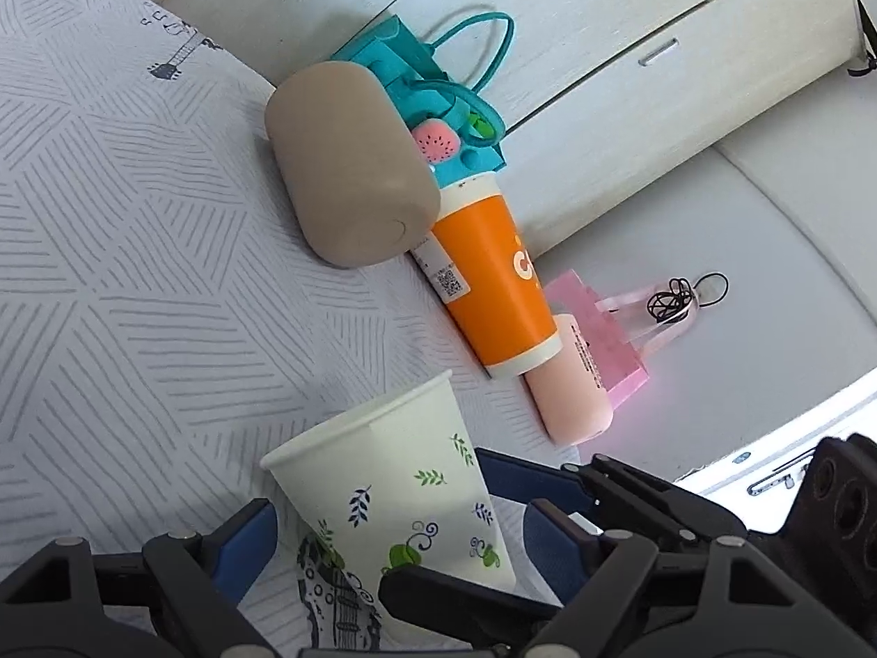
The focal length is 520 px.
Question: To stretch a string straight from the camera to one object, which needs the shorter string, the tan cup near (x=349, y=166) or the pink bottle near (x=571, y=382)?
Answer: the tan cup

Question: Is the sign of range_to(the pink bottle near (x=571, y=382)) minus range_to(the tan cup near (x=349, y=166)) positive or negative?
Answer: positive

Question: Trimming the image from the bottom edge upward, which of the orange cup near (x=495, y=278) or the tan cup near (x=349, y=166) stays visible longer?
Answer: the tan cup

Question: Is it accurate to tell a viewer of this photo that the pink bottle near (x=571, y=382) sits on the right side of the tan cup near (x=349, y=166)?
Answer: yes

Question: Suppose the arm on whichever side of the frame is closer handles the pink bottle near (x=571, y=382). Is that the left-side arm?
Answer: no

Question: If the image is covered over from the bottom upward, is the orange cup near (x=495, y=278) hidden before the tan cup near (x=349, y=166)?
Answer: yes

